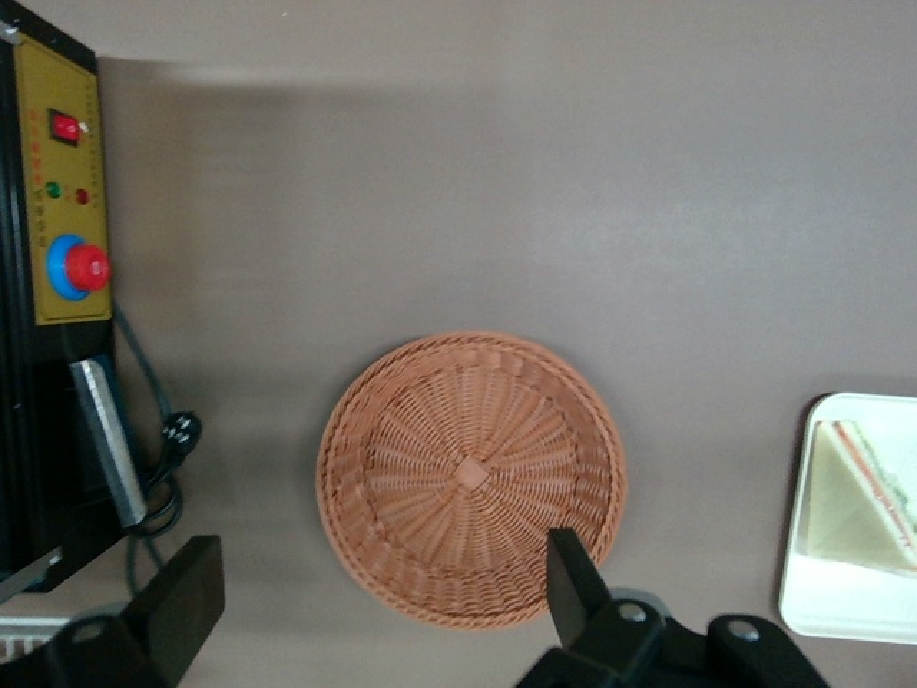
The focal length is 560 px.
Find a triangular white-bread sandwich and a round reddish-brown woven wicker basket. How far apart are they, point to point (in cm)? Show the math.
Triangular white-bread sandwich: at (864, 473), depth ≈ 57.3 cm
Round reddish-brown woven wicker basket: at (469, 445), depth ≈ 56.2 cm
Difference in the image plane ≈ 41.2 cm
Depth difference = 57.3 - 56.2 = 1.1 cm
Straight-line distance = sqrt(difference in the image plane^2 + depth difference^2) = sqrt(41.2^2 + 1.1^2) = 41.2 cm
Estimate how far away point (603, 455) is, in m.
0.531
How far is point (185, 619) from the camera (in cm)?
12.3
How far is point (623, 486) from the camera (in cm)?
52.6
